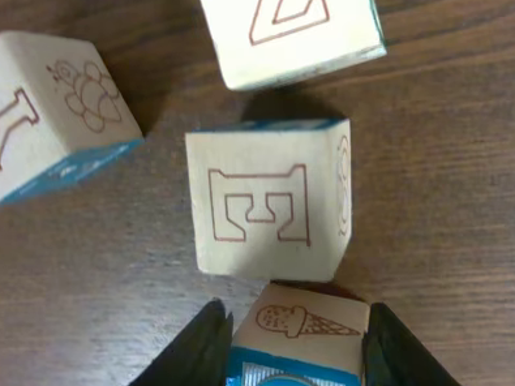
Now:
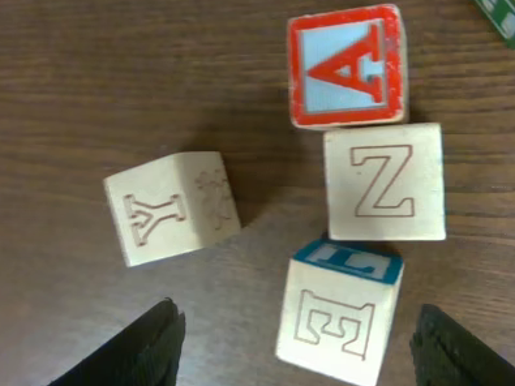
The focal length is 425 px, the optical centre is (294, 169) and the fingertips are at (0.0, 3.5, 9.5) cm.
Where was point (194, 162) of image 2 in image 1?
[42, 46]
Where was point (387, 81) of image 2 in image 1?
out of view
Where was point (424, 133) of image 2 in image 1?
out of view
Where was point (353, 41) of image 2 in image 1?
out of view
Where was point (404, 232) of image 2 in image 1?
[323, 48]
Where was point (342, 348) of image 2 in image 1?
[278, 237]
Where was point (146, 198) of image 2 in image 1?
out of view
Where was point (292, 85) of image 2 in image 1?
out of view
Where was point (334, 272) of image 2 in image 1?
[244, 135]
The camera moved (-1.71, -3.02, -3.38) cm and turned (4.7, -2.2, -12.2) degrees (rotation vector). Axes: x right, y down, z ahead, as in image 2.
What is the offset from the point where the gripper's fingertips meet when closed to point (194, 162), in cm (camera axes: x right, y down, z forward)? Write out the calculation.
Same point in image 1: (42, 46)
Lens distortion: small
With the camera's turn undone = (42, 46) rotated by (-4.7, 2.2, 12.2) degrees = (96, 39)
Parallax in y = 39 - 162 = -123 px
Pixels from centre = 39 - 169 = -130 px
Depth = (focal length · move down - pixels from centre · move ahead) / parallax = (425 · (-3.02) - (-130) · (-3.38)) / (-123) = (-1283.5 - 439.4) / (-123) = -1722.9 / (-123) = 14.0 cm
Right of the camera = (x - centre x) · depth / focal length = (194 - 294) · 14.0 / 425 = -3.3 cm
Down from the camera = (y - centre y) · depth / focal length = (162 - 169) · 14.0 / 425 = -0.2 cm
From the fingertips = (right, down, depth) - fingertips = (-3.3, -0.2, 14.0) - (0.0, 3.5, 9.5) = (-3.3, -3.7, 4.5) cm
Between the fingers? no
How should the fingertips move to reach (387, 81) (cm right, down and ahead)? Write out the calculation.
Same point in image 1: out of view, so can't triangulate
Depth ≈ 10.9 cm
Right of the camera = (x - centre x) · depth / focal length = (387 - 294) · 10.9 / 425 = 2.4 cm
Down from the camera = (y - centre y) · depth / focal length = (81 - 169) · 10.9 / 425 = -2.3 cm
From the fingertips = (right, down, depth) - fingertips = (2.4, -2.3, 10.9) - (0.0, 3.5, 9.5) = (2.4, -5.8, 1.4) cm
Between the fingers? no
